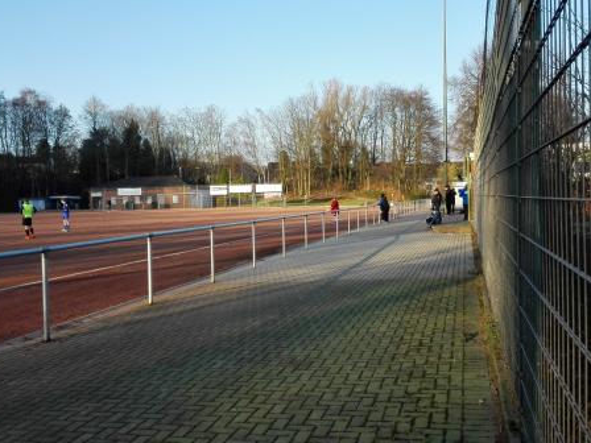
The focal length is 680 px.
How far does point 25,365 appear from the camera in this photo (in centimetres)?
612

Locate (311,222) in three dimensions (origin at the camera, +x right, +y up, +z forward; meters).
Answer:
(0.98, -0.04, 40.72)

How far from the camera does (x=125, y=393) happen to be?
5119mm

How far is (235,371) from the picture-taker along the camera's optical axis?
5667 millimetres

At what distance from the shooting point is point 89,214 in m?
78.0

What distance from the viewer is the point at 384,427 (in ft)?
13.7

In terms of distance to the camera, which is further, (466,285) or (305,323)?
(466,285)

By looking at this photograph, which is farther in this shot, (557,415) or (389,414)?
(389,414)

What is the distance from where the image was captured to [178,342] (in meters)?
6.89

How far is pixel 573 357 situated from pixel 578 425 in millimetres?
199

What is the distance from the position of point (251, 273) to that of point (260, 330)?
5.60 metres

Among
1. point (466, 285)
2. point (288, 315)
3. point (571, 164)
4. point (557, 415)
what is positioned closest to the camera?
point (571, 164)

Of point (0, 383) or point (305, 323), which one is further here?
point (305, 323)

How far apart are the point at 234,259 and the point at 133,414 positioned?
12247 millimetres

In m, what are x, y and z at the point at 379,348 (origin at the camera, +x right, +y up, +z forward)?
(0.77, -1.18, 6.31)

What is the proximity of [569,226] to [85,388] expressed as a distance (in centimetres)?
425

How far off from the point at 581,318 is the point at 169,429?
120 inches

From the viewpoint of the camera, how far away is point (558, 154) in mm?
2246

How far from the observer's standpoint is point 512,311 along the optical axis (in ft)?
14.5

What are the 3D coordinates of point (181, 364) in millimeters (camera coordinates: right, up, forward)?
(-995, -1248, 5947)

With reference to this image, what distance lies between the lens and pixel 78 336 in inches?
289

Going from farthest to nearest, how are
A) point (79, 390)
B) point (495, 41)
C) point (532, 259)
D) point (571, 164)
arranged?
point (495, 41) → point (79, 390) → point (532, 259) → point (571, 164)

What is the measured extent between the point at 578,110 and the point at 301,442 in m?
2.76
